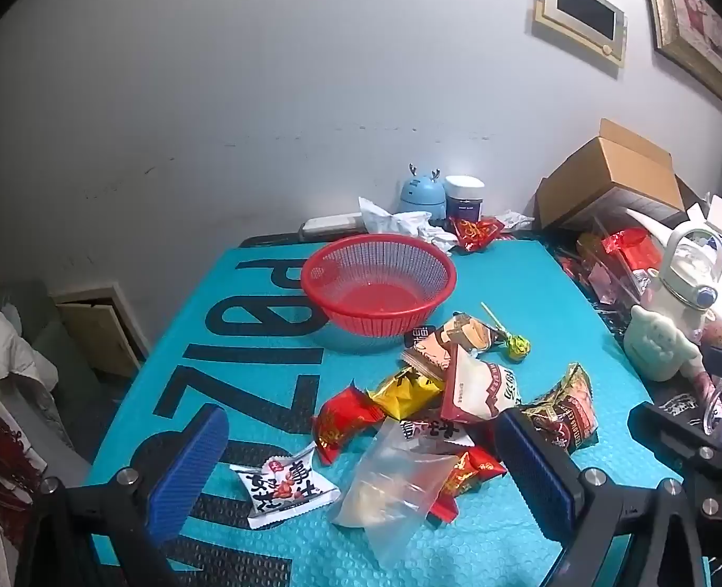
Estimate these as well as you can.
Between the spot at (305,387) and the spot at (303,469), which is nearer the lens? It's the spot at (303,469).
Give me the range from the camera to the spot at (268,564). I'd estimate 164 mm.
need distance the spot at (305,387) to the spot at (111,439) The distance is about 225 mm.
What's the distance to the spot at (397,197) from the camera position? 610 mm.
